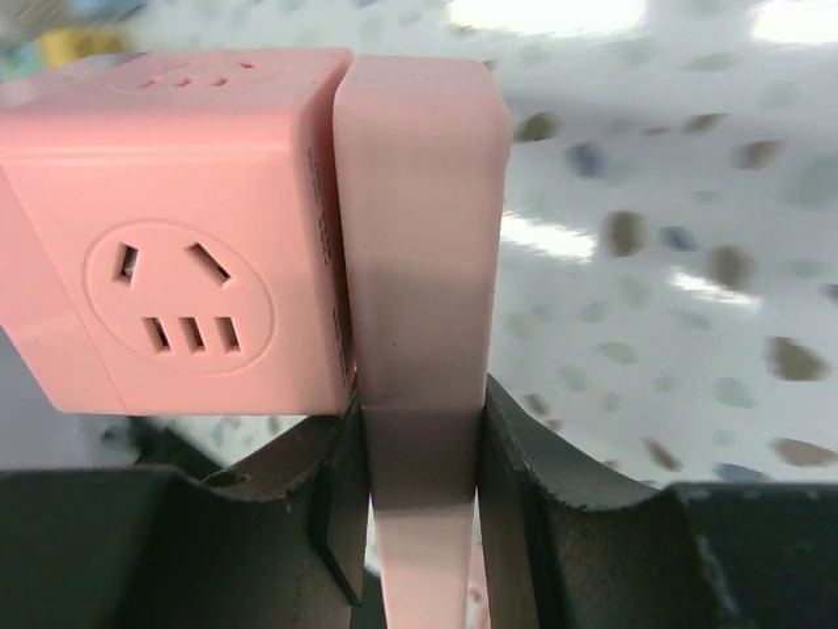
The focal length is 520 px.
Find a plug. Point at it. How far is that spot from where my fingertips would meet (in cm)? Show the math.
Where the fingertips would meet: pixel (424, 384), depth ≈ 14.9 cm
Plug: pixel (173, 281), depth ≈ 8.4 cm
Forward = object depth - fingertip depth = 8.4 - 14.9 = -6.5 cm
Right of the fingertips ≈ -4.0 cm
Down from the fingertips ≈ -2.5 cm
Distance = √(forward² + right² + down²) = √((-6.5)² + (-4.0)² + (-2.5)²) = 8.0 cm
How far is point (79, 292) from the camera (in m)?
0.085
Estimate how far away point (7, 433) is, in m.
0.658
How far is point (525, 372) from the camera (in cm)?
25.8
